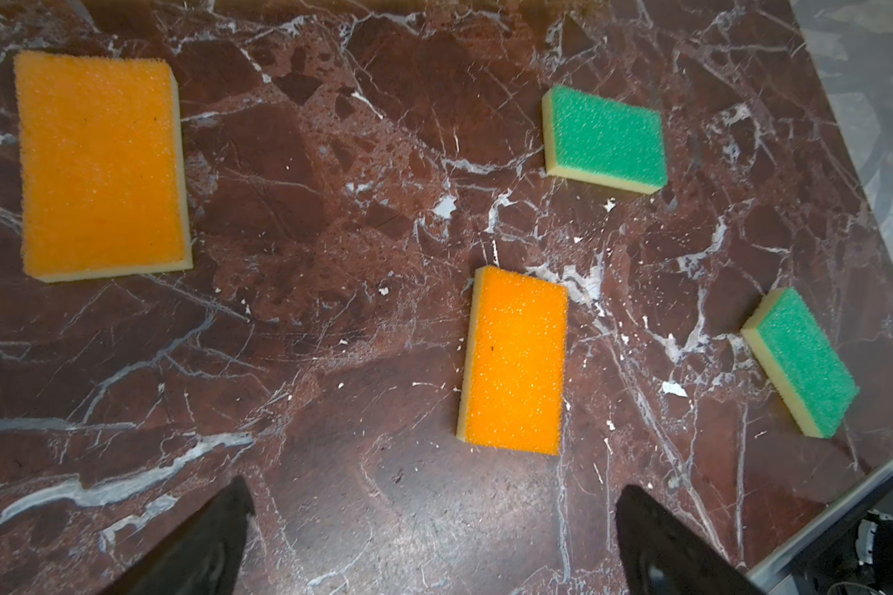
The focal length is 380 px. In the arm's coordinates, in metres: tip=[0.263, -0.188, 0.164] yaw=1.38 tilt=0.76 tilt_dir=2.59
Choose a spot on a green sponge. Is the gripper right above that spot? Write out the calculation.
Green sponge: at (812, 380)
Going straight down, the gripper lands at: (353, 436)
Offset right in the picture ≈ 0.416 m
Offset up in the picture ≈ 0.033 m
Picture right, in the arm's axes = (cos(yaw), sin(yaw)) = (cos(1.38), sin(1.38)) = (0.190, 0.982)
Picture up, in the arm's axes = (-sin(yaw), cos(yaw)) = (-0.982, 0.190)
Move = offset right × picture right + offset up × picture up = 0.416 × (0.190, 0.982) + 0.033 × (-0.982, 0.190) = (0.047, 0.415) m
New position = tip + move = (0.263, -0.188) + (0.047, 0.415) = (0.310, 0.227) m
Distance to move = √(0.047² + 0.415²) = 0.418 m
Lined up (within 0.02 m)? 0.418 ≥ 0.02, so no
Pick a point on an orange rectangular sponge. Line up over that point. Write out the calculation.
Orange rectangular sponge: at (106, 223)
Going straight down, the gripper lands at: (353, 436)
Offset right in the picture ≈ -0.138 m
Offset up in the picture ≈ 0.109 m
Picture right, in the arm's axes = (cos(yaw), sin(yaw)) = (cos(1.38), sin(1.38)) = (0.190, 0.982)
Picture up, in the arm's axes = (-sin(yaw), cos(yaw)) = (-0.982, 0.190)
Move = offset right × picture right + offset up × picture up = -0.138 × (0.190, 0.982) + 0.109 × (-0.982, 0.190) = (-0.133, -0.115) m
New position = tip + move = (0.263, -0.188) + (-0.133, -0.115) = (0.130, -0.303) m
Distance to move = √((-0.133)² + (-0.115)²) = 0.176 m
Lined up already (within 0.02 m)? 0.176 ≥ 0.02, so no
